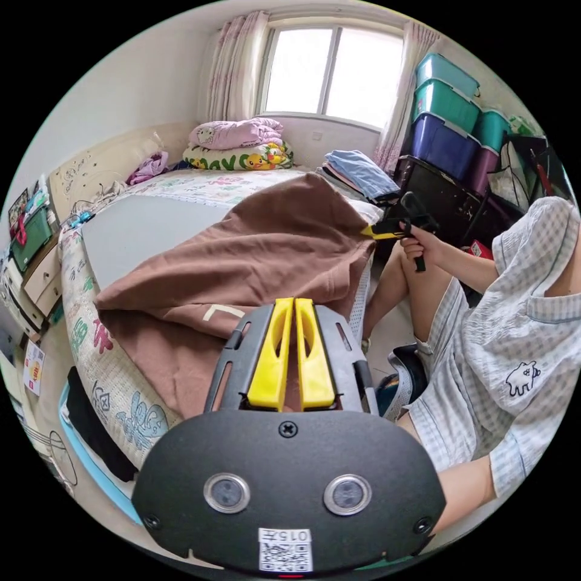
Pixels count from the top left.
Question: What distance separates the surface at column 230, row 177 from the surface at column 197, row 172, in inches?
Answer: 26.7in

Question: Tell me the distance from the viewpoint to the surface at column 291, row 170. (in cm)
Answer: Approximately 162.1cm.

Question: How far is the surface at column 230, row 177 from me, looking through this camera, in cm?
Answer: Close to 117.8cm.

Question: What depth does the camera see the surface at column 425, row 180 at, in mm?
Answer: It's 916mm away.

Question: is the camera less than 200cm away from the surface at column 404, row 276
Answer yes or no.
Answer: yes

